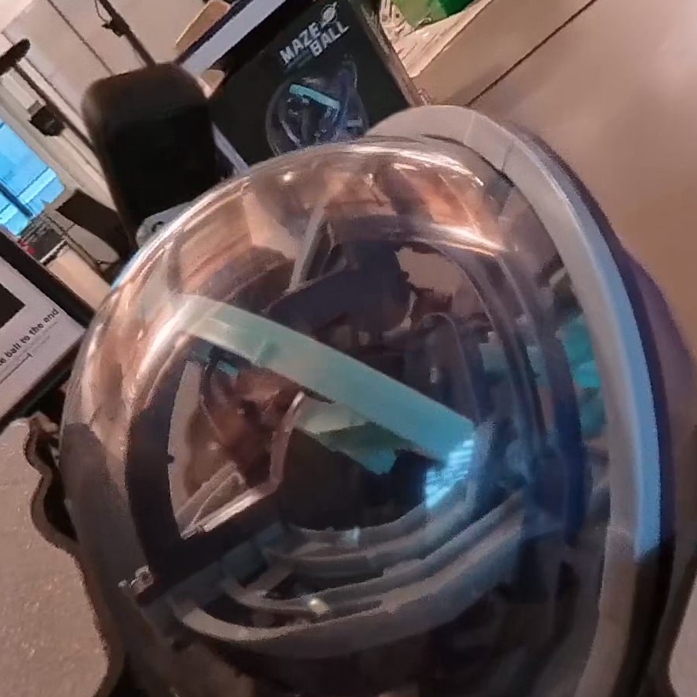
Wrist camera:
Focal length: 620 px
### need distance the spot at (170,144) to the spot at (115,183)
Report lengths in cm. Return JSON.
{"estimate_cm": 2.7}

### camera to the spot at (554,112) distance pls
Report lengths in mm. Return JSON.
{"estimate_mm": 527}

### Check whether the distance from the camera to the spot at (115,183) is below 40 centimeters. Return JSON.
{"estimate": true}

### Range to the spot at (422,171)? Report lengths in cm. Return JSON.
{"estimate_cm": 12.6}

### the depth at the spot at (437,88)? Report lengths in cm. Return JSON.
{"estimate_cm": 86.3}

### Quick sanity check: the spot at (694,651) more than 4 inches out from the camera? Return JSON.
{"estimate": false}

